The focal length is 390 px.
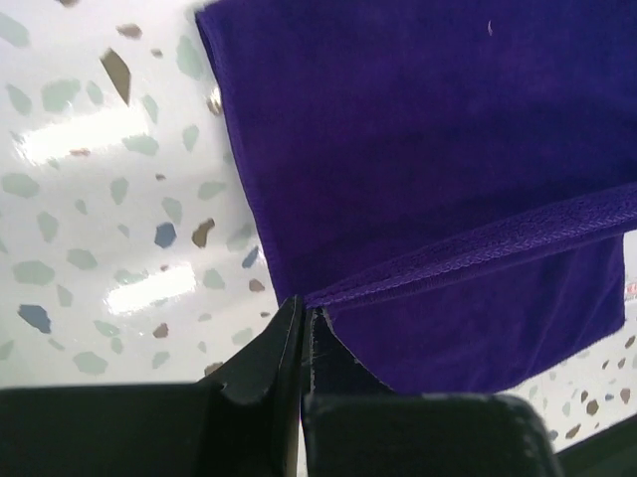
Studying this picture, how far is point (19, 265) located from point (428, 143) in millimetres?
244

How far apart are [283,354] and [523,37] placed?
0.24m

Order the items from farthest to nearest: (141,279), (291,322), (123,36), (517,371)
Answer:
(517,371) > (141,279) > (123,36) > (291,322)

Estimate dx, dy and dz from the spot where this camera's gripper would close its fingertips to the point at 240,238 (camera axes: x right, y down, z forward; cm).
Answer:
(-4.5, -2.6, 9.8)

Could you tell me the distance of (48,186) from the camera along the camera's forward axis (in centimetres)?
21.1

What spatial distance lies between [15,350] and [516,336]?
354 mm

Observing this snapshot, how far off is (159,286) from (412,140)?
17.7 centimetres

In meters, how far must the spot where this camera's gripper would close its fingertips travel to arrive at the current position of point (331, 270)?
0.07

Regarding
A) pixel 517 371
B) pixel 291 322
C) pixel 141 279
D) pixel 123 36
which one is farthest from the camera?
pixel 517 371

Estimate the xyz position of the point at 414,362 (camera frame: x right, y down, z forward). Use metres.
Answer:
(0.069, 0.093, 0.299)

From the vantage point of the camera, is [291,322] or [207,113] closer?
[291,322]

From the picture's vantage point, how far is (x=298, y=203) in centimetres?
22.2

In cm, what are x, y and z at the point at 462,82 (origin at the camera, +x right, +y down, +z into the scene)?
(7.9, -9.2, 22.2)

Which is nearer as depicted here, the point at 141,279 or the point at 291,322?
the point at 291,322

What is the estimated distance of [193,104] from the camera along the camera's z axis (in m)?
0.22

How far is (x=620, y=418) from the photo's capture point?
1.292 feet

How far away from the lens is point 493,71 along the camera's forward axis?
0.23m

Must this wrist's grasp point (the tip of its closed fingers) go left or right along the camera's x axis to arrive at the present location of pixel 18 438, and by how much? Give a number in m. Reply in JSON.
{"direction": "left", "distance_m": 0.016}

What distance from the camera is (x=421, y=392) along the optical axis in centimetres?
3.3

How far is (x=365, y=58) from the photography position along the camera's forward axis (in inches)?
8.52

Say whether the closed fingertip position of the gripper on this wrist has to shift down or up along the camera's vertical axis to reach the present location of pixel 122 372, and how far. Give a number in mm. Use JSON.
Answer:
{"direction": "down", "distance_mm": 60}

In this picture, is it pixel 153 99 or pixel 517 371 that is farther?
pixel 517 371

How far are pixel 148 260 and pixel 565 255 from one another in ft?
1.00

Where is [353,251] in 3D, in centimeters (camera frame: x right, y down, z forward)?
(1.6, 0.6, 22.1)

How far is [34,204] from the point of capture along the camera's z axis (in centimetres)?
21.2

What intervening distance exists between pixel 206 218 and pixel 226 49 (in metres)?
0.10

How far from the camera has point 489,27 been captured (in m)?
0.22
